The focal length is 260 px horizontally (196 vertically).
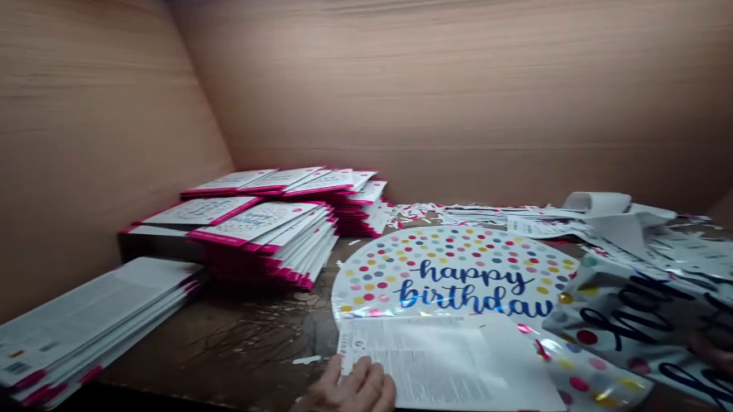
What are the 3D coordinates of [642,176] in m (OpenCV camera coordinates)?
(0.641, -0.090, 0.598)

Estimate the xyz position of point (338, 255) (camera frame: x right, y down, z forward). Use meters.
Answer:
(-0.057, 0.129, 0.503)

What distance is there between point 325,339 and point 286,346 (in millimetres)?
50

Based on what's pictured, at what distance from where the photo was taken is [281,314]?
0.37 metres

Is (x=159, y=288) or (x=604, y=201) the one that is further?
(x=604, y=201)

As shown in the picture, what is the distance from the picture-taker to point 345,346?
30.0cm

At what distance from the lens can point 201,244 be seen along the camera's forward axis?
406mm

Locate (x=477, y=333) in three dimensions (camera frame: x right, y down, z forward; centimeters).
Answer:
(14.3, 21.8, 31.4)

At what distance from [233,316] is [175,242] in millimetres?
197

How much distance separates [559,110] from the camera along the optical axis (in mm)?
528

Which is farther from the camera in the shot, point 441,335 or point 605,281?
point 441,335

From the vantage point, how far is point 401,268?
0.45 m

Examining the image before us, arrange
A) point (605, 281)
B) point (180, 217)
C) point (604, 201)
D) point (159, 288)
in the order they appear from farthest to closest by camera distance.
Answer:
1. point (604, 201)
2. point (180, 217)
3. point (159, 288)
4. point (605, 281)

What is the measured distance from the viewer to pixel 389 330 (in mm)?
325

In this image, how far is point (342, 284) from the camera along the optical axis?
0.42m

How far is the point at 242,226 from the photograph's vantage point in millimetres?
415

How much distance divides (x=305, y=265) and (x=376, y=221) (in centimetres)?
23.1

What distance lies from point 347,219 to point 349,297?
0.21 m

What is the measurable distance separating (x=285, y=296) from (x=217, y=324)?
0.10 metres

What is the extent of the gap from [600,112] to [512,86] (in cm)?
20.4

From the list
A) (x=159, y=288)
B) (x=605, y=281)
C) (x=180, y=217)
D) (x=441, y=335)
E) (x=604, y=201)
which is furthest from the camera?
(x=604, y=201)

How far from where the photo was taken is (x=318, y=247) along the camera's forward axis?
46.4 cm
